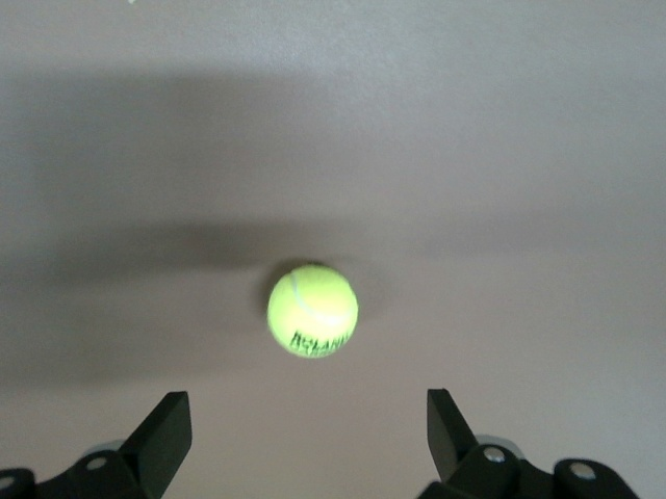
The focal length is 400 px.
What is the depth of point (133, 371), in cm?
34.3
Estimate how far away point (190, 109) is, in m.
0.270
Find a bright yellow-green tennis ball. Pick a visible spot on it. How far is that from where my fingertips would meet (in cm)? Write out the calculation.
Where the fingertips would meet: pixel (308, 397), depth ~ 16.4 cm
Bright yellow-green tennis ball: pixel (313, 306), depth ~ 27.8 cm
Forward = object depth - fingertip depth = 27.8 - 16.4 = 11.4 cm
Right of the fingertips ~ -0.4 cm
Down from the fingertips ~ -2.2 cm
Distance = sqrt(forward**2 + right**2 + down**2) = sqrt(11.4**2 + (-0.4)**2 + (-2.2)**2) = 11.6 cm
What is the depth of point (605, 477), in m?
0.092
